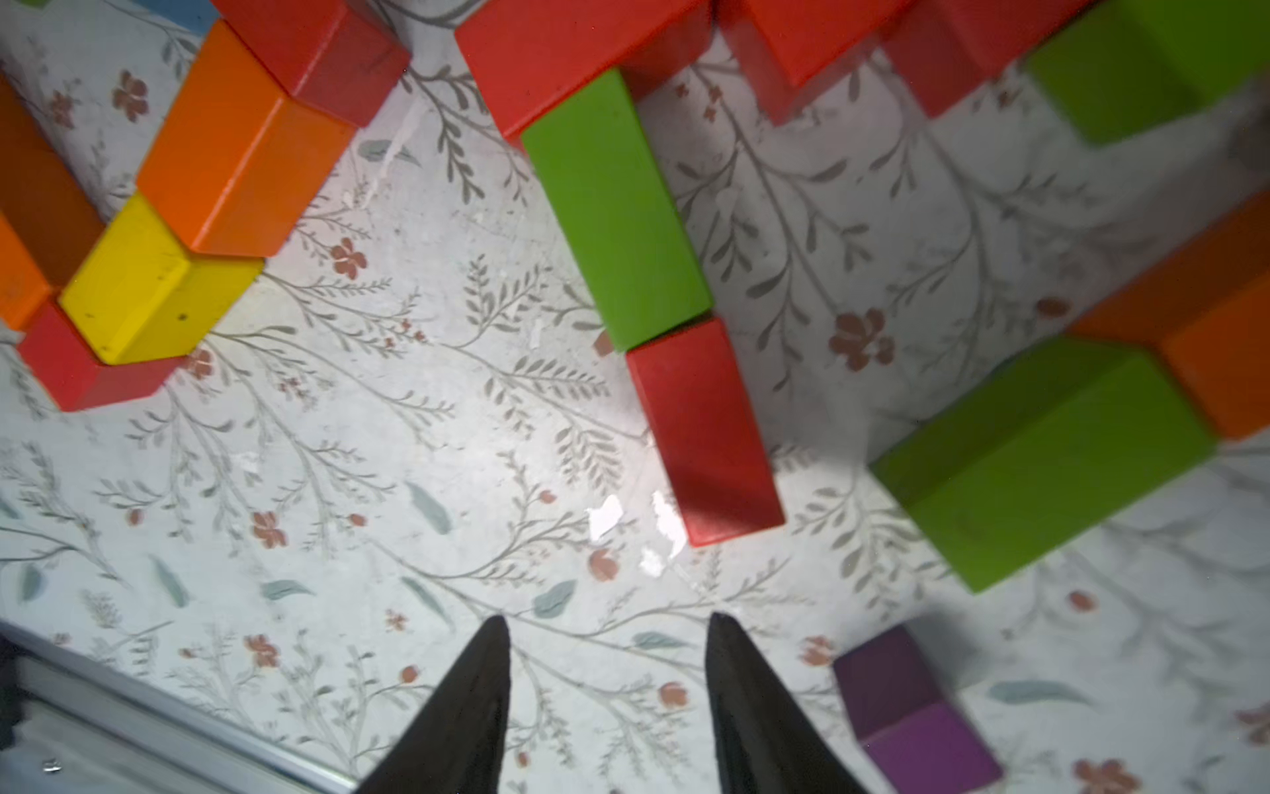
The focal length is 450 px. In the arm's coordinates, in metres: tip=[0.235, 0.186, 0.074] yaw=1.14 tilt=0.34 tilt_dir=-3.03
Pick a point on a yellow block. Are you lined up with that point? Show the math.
Yellow block: pixel (147, 282)
Going straight down, the gripper lands at: (653, 505)
Gap right in the image ≈ -0.169 m
Gap up in the image ≈ 0.073 m
Image right, in the arm's axes = (cos(yaw), sin(yaw)) = (cos(1.14), sin(1.14)) = (0.418, 0.909)
Image up, in the arm's axes = (-sin(yaw), cos(yaw)) = (-0.909, 0.418)
Move = gap right * image right + gap up * image up = -0.169 * (0.418, 0.909) + 0.073 * (-0.909, 0.418) = (-0.137, -0.123) m
New position = tip + move = (0.235, 0.186) + (-0.137, -0.123) = (0.098, 0.063) m
Length of the move = sqrt((-0.137)^2 + (-0.123)^2) = 0.184 m
Lined up (within 0.02 m)? 0.184 >= 0.02, so no
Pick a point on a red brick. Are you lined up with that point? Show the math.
Red brick: pixel (706, 428)
Going straight down, the gripper lands at: (653, 505)
Gap right in the image ≈ 0.018 m
Gap up in the image ≈ 0.036 m
Image right, in the arm's axes = (cos(yaw), sin(yaw)) = (cos(1.14), sin(1.14)) = (0.418, 0.909)
Image up, in the arm's axes = (-sin(yaw), cos(yaw)) = (-0.909, 0.418)
Move = gap right * image right + gap up * image up = 0.018 * (0.418, 0.909) + 0.036 * (-0.909, 0.418) = (-0.025, 0.031) m
New position = tip + move = (0.235, 0.186) + (-0.025, 0.031) = (0.210, 0.217) m
Length of the move = sqrt((-0.025)^2 + 0.031^2) = 0.040 m
Lined up (within 0.02 m)? 0.040 >= 0.02, so no
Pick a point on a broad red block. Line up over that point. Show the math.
Broad red block: pixel (570, 54)
Going straight down, the gripper lands at: (653, 505)
Gap right in the image ≈ -0.018 m
Gap up in the image ≈ 0.124 m
Image right, in the arm's axes = (cos(yaw), sin(yaw)) = (cos(1.14), sin(1.14)) = (0.418, 0.909)
Image up, in the arm's axes = (-sin(yaw), cos(yaw)) = (-0.909, 0.418)
Move = gap right * image right + gap up * image up = -0.018 * (0.418, 0.909) + 0.124 * (-0.909, 0.418) = (-0.120, 0.035) m
New position = tip + move = (0.235, 0.186) + (-0.120, 0.035) = (0.115, 0.221) m
Length of the move = sqrt((-0.120)^2 + 0.035^2) = 0.125 m
Lined up before moving (within 0.02 m)? 0.125 >= 0.02, so no
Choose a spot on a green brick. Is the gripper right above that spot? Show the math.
Green brick: pixel (616, 213)
Going straight down, the gripper lands at: (653, 505)
Gap right in the image ≈ -0.006 m
Gap up in the image ≈ 0.088 m
Image right, in the arm's axes = (cos(yaw), sin(yaw)) = (cos(1.14), sin(1.14)) = (0.418, 0.909)
Image up, in the arm's axes = (-sin(yaw), cos(yaw)) = (-0.909, 0.418)
Move = gap right * image right + gap up * image up = -0.006 * (0.418, 0.909) + 0.088 * (-0.909, 0.418) = (-0.082, 0.031) m
New position = tip + move = (0.235, 0.186) + (-0.082, 0.031) = (0.153, 0.217) m
Length of the move = sqrt((-0.082)^2 + 0.031^2) = 0.088 m
Lined up (within 0.02 m)? 0.088 >= 0.02, so no
